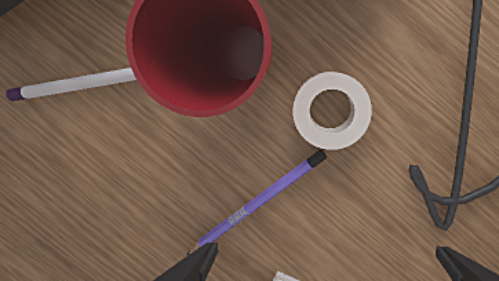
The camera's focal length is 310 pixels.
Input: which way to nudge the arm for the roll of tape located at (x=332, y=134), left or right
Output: Right
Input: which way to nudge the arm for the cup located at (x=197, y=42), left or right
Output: Left
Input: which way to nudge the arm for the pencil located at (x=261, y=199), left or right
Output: Left
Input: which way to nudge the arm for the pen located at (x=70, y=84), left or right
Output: Left
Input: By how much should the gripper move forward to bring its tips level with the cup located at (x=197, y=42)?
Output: Approximately 3.0 inches
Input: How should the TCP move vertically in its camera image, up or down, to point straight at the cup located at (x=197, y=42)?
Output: Up
